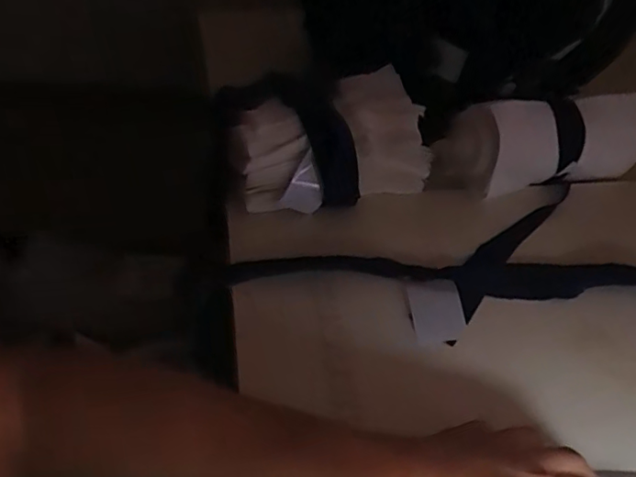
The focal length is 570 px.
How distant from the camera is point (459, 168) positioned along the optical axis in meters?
0.598

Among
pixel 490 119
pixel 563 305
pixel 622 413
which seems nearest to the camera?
pixel 622 413

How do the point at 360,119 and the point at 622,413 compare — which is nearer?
the point at 622,413

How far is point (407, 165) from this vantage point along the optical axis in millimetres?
551

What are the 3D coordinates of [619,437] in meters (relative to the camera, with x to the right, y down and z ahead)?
(0.220, 0.145, 0.417)

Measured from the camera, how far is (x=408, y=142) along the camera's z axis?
53.3 cm

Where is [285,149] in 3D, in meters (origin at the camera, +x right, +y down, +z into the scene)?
(-0.029, -0.080, 0.511)

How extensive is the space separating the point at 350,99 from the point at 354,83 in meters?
0.029

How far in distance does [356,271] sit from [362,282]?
0.012m

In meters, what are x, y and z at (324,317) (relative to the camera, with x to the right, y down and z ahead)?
(0.005, 0.064, 0.459)

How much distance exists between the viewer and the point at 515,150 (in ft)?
1.843

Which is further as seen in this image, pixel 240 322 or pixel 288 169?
pixel 288 169

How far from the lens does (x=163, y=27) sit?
0.781 meters

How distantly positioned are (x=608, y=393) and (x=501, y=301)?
10.6 centimetres

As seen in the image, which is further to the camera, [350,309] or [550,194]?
[550,194]

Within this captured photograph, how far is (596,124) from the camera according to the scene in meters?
0.574

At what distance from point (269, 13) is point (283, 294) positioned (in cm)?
48.9

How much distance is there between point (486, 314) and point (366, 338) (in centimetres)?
10.6

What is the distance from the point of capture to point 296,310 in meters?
0.464

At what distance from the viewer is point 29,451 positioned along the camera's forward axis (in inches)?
11.10

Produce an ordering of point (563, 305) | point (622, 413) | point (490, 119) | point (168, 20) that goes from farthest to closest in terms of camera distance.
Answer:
point (168, 20) → point (490, 119) → point (563, 305) → point (622, 413)

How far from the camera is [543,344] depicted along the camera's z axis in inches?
18.13

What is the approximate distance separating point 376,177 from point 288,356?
208mm
